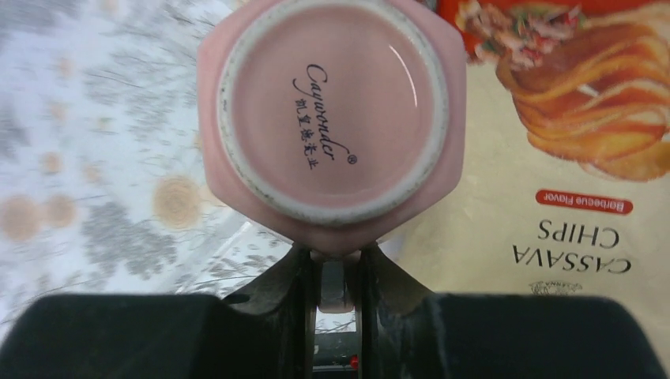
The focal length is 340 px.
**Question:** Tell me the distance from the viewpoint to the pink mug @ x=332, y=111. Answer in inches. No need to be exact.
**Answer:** The depth is 3 inches.

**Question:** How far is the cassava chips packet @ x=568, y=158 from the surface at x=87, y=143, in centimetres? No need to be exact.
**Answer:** Somewhere around 34 centimetres.

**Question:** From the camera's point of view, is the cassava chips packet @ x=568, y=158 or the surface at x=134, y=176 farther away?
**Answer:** It would be the surface at x=134, y=176.

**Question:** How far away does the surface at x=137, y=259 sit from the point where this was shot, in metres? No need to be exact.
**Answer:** The camera is 0.27 metres from the surface at x=137, y=259.

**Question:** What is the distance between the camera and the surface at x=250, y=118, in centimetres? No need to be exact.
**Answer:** Estimated at 8 centimetres.

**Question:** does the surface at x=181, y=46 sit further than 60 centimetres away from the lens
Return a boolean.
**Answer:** false

